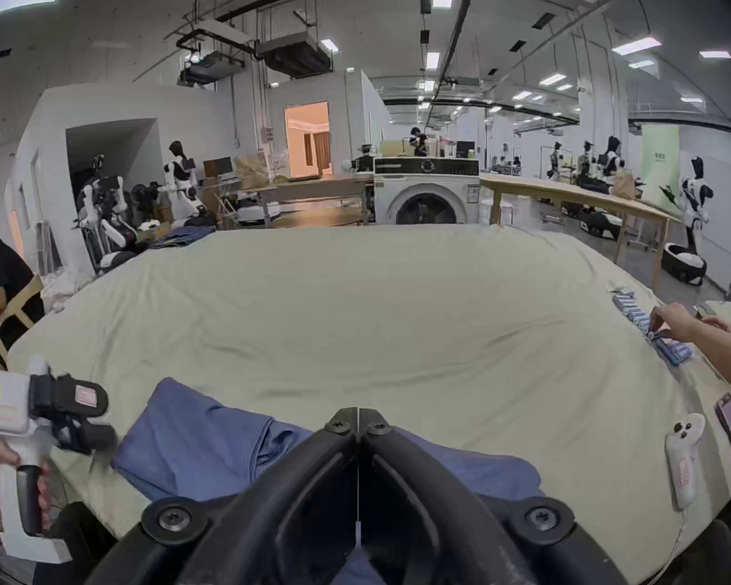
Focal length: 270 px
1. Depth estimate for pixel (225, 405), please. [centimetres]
Pixel (225, 405) lies at roughly 28.9 centimetres from the camera.
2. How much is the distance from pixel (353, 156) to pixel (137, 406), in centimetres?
The direct distance between pixel (353, 156) and pixel (137, 406) works out to 647.2 centimetres.
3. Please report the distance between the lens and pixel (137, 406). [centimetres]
The depth of pixel (137, 406) is 26.4 centimetres.
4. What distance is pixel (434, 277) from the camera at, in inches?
The estimated depth of pixel (434, 277) from the camera is 23.5 inches.
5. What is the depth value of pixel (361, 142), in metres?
Pixel (361, 142) is at a depth of 5.604 metres.
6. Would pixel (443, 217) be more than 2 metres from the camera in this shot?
no
